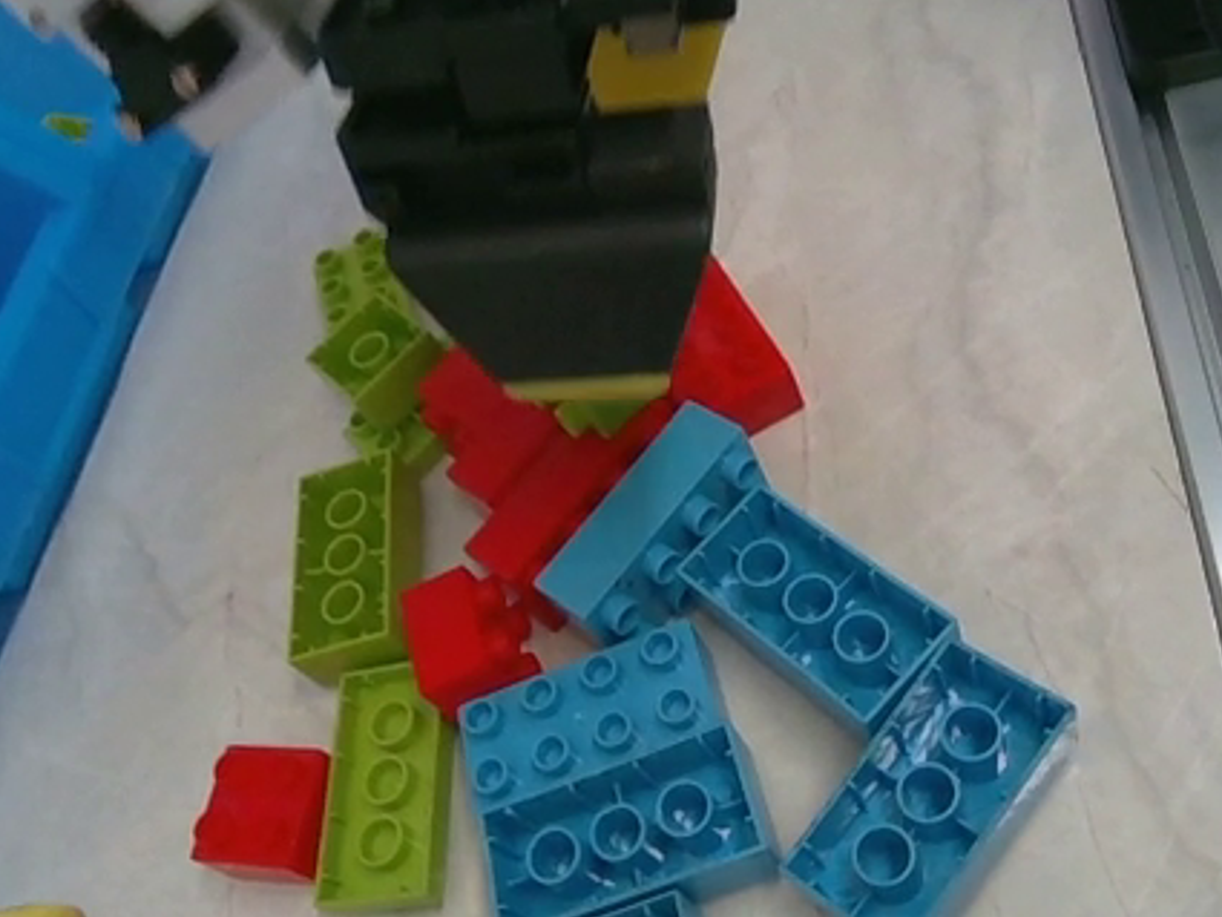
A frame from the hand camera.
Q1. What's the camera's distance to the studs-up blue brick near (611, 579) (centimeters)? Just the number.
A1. 27.6

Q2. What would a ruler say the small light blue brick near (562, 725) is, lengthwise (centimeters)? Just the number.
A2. 6.3

